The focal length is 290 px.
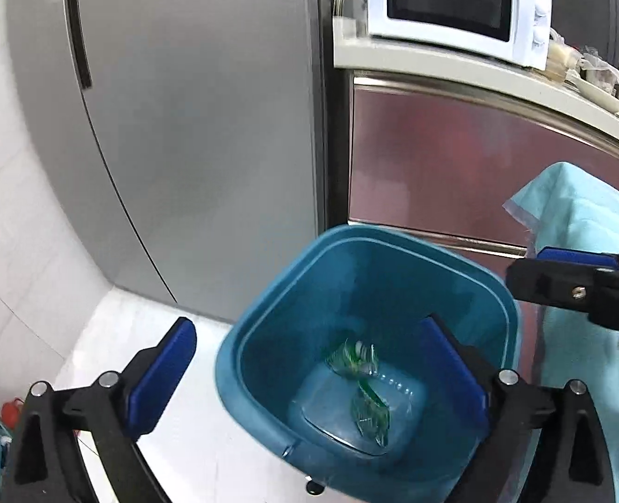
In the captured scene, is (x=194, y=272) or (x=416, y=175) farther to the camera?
(x=194, y=272)

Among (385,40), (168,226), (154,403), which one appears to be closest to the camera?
(154,403)

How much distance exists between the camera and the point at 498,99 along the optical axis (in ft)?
1.113

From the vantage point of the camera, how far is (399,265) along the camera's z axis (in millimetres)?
256

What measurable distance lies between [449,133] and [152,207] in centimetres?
68.2

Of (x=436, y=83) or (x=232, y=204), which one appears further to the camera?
(x=232, y=204)

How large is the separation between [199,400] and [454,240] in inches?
36.06

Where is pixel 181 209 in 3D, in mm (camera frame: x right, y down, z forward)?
(-301, -97, 623)

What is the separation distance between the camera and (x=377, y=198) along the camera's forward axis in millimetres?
556

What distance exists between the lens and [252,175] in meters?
0.509

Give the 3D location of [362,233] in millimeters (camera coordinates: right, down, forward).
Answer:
(50, -17, 266)

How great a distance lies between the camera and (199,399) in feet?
2.766

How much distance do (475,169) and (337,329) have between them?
37.3 cm

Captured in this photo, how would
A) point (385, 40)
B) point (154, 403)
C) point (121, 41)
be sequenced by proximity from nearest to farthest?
point (154, 403), point (121, 41), point (385, 40)

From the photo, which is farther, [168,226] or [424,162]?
[168,226]

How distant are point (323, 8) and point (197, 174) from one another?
39.7 centimetres

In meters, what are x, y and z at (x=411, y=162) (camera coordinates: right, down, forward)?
(0.185, -0.158, 0.477)

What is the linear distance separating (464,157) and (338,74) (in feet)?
0.863

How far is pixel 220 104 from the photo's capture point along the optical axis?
414 millimetres

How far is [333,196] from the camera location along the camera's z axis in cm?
60.2

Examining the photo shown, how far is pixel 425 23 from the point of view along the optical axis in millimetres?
422

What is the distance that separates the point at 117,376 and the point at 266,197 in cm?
49.6

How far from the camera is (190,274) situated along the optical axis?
82.8 cm
